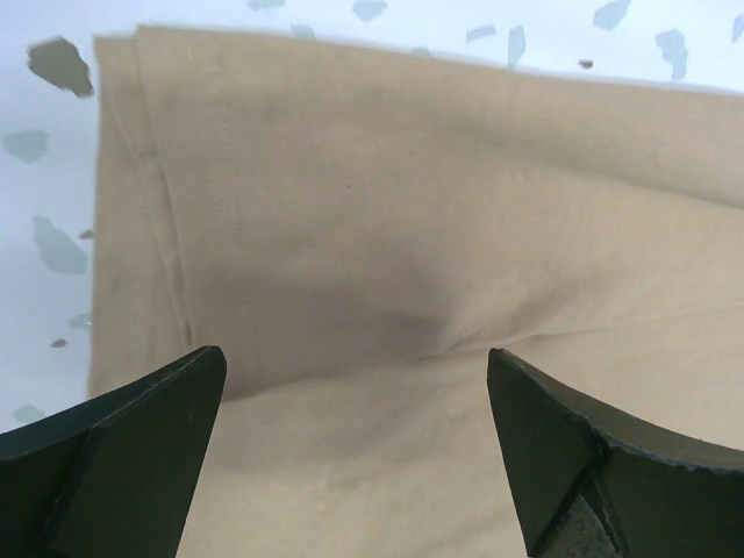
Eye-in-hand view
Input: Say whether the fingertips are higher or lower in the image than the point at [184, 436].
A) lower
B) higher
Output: B) higher
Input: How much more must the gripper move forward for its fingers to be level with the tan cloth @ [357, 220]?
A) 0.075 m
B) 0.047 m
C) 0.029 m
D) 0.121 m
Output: B) 0.047 m
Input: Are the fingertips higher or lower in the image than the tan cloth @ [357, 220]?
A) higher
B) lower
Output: B) lower
